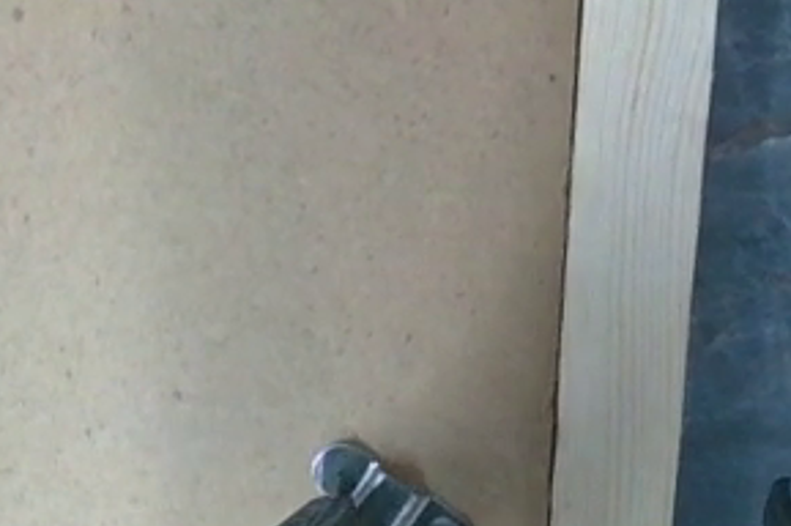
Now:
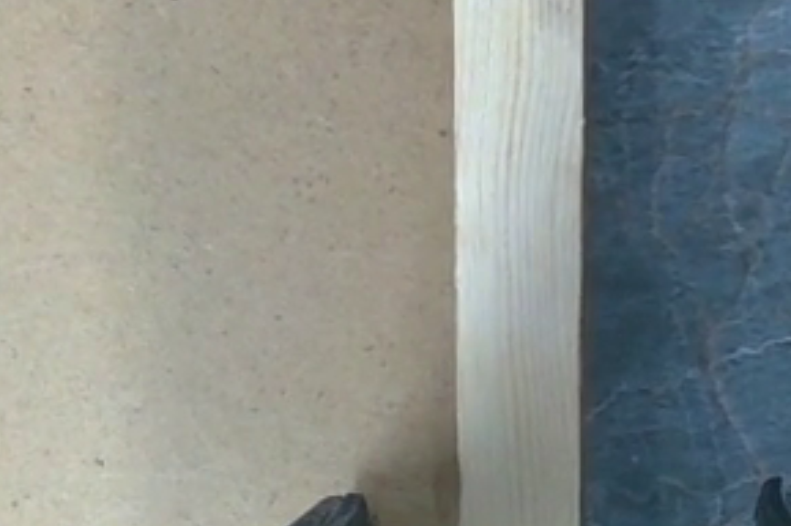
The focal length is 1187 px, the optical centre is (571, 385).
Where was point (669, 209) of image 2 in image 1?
out of view
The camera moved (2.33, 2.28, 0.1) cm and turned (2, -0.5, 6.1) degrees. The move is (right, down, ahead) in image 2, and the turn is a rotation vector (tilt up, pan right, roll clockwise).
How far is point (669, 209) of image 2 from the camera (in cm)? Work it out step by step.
Same point in image 1: out of view, so can't triangulate
Estimated depth: about 15.6 cm
